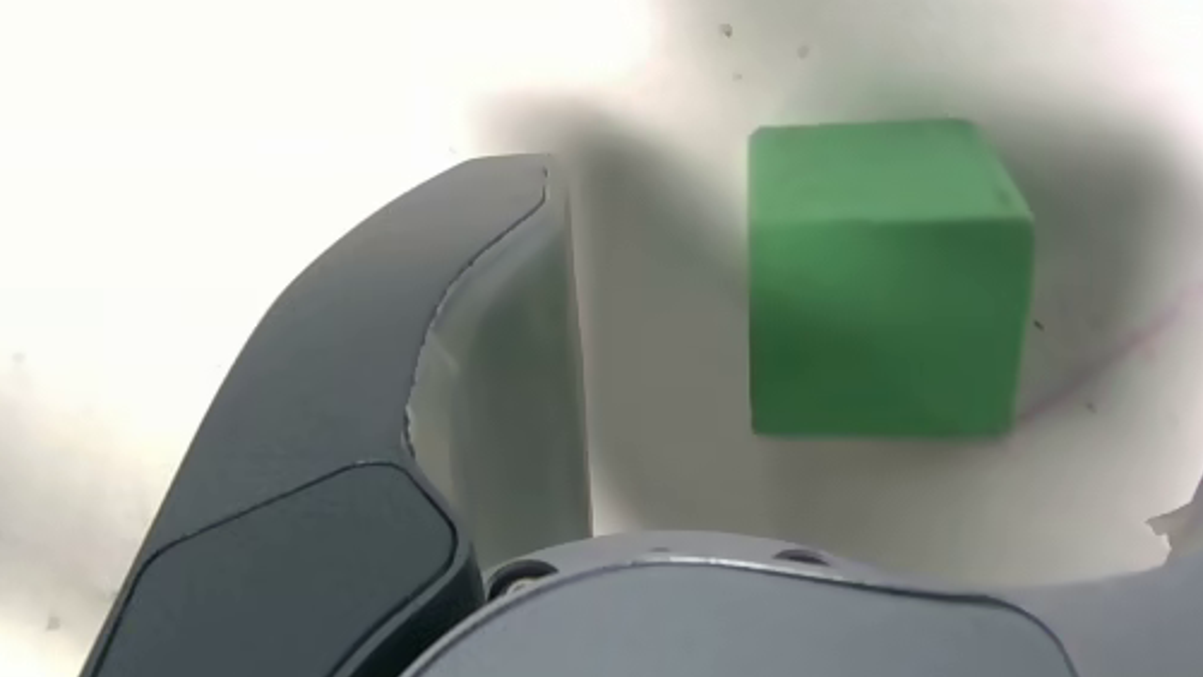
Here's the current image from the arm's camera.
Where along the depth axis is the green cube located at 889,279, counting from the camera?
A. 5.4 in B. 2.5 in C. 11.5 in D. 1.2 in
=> A.
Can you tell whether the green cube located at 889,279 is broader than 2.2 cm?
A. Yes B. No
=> A.
